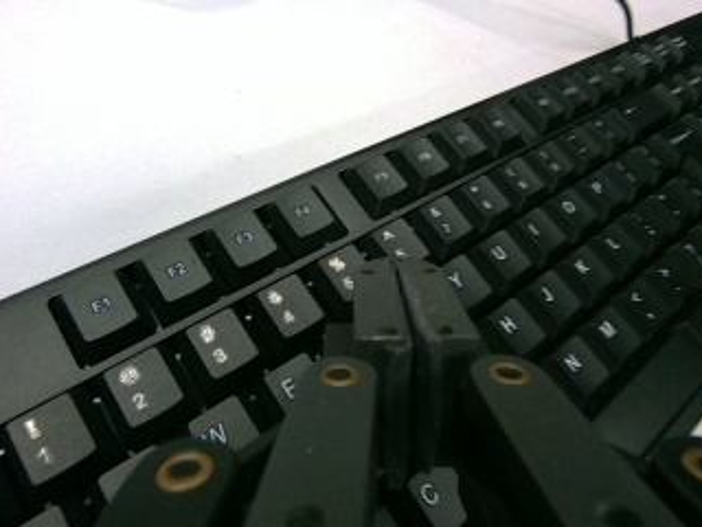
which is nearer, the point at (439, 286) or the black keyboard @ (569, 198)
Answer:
the point at (439, 286)
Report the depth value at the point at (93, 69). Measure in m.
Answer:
0.174 meters
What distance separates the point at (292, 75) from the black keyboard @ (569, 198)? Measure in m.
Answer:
0.118 meters
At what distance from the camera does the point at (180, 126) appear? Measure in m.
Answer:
0.170 meters
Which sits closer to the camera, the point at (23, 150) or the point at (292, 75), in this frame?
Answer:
the point at (23, 150)
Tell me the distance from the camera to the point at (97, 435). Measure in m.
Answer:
0.099 meters
